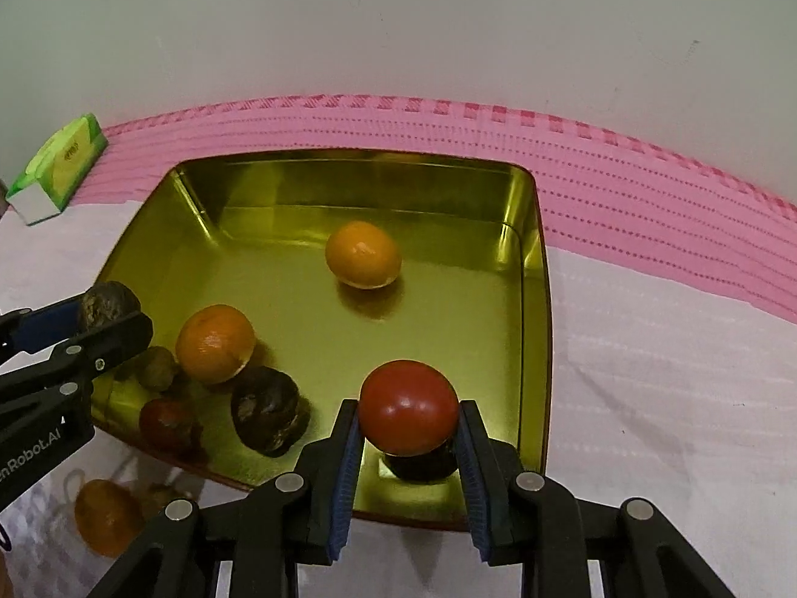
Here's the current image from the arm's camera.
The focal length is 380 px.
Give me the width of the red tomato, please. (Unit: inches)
1.2 inches.
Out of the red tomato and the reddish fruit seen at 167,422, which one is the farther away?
The reddish fruit.
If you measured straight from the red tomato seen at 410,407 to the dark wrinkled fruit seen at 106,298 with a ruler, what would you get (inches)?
5.6 inches.
